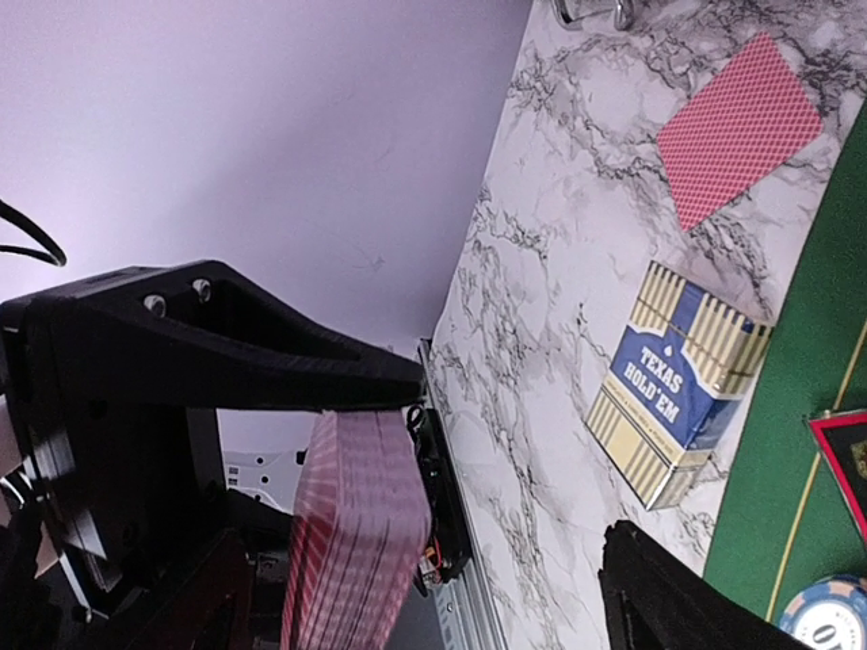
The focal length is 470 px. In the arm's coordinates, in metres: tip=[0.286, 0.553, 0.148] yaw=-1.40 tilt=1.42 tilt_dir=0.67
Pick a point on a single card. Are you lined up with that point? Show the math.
Single card: pixel (738, 129)
Spot straight below the gripper: (769, 521)
Gap right in the picture ≈ 0.061 m (as if seen from straight overhead; perspective puts the point's pixel left of the landing spot)
Gap up in the picture ≈ 0.150 m
Picture right, in the arm's axes = (cos(yaw), sin(yaw)) = (cos(-1.40), sin(-1.40)) = (0.170, -0.985)
Picture up, in the arm's axes = (-sin(yaw), cos(yaw)) = (0.985, 0.170)
Move = gap right × picture right + gap up × picture up = 0.061 × (0.170, -0.985) + 0.150 × (0.985, 0.170) = (0.158, -0.035) m
New position = tip + move = (0.286, 0.553) + (0.158, -0.035) = (0.444, 0.518) m
Length of the move = √(0.158² + (-0.035)²) = 0.162 m
Lined up (within 0.02 m)? 0.162 ≥ 0.02, so no
